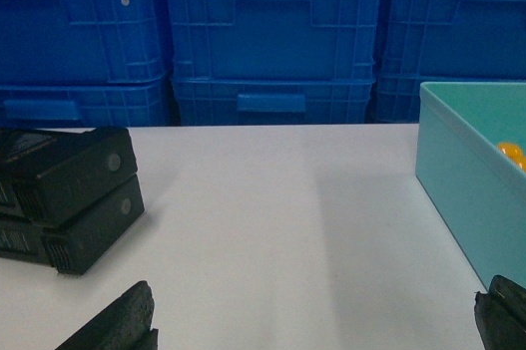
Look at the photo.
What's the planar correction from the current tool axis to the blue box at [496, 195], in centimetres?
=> To center the blue box at [496, 195] on the tool axis, the gripper moves 13.0 cm right and 6.4 cm down.
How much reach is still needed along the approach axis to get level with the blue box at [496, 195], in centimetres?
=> 15.2 cm ahead.
